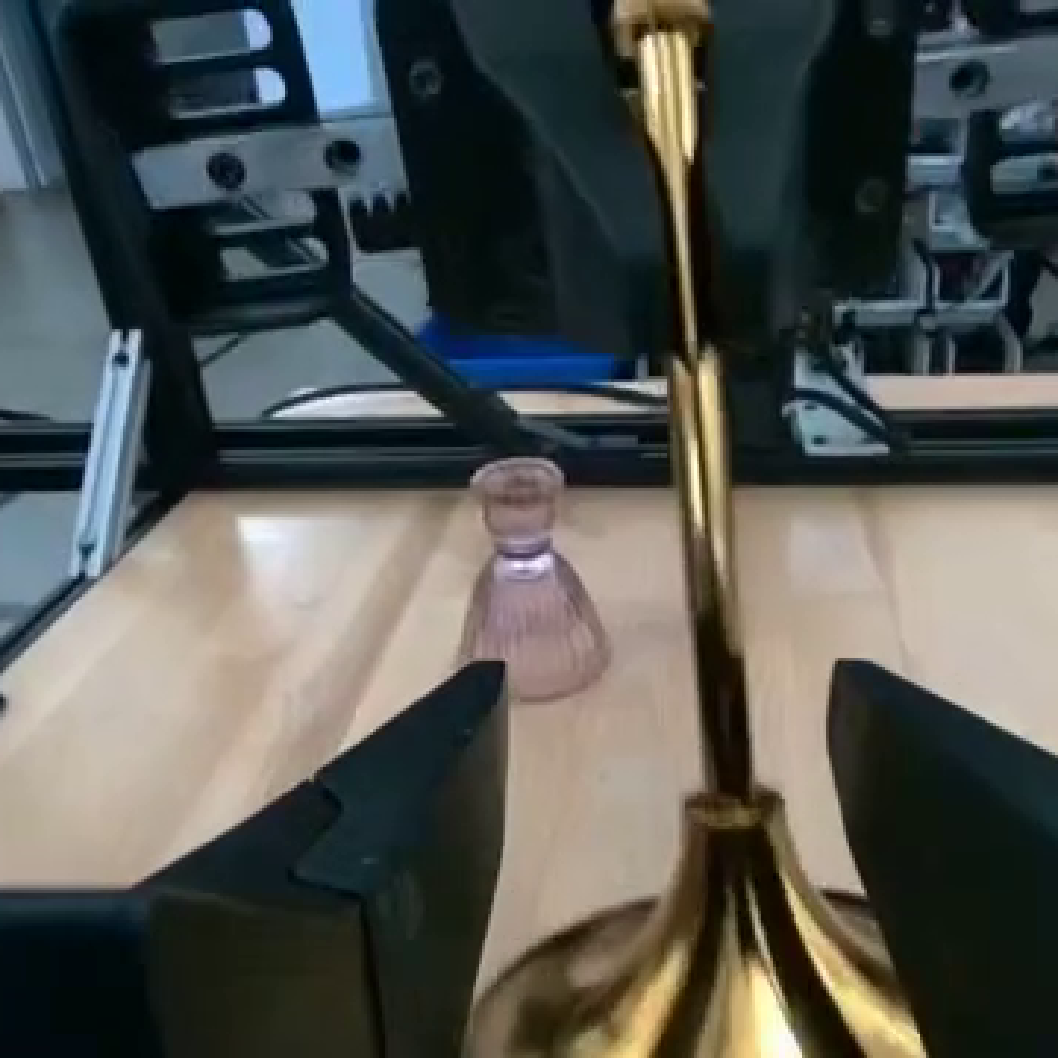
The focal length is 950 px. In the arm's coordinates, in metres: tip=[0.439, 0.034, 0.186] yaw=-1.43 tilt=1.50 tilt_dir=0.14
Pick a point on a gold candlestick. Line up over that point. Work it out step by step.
Gold candlestick: pixel (733, 968)
Where the gripper would land: (664, 697)
Gap right in the image ≈ 0.004 m
Gap up in the image ≈ -0.019 m
Image right, in the arm's axes = (cos(yaw), sin(yaw)) = (cos(-1.43), sin(-1.43)) = (0.140, -0.990)
Image up, in the arm's axes = (-sin(yaw), cos(yaw)) = (0.990, 0.140)
Move = gap right * image right + gap up * image up = 0.004 * (0.140, -0.990) + (-0.019) * (0.990, 0.140) = (-0.018, -0.007) m
Target = tip + move = (0.439, 0.034) + (-0.018, -0.007) = (0.421, 0.027) m
Length of the move = sqrt((-0.018)^2 + (-0.007)^2) = 0.019 m
Lined up already (within 0.02 m)? 0.019 < 0.02, so yes
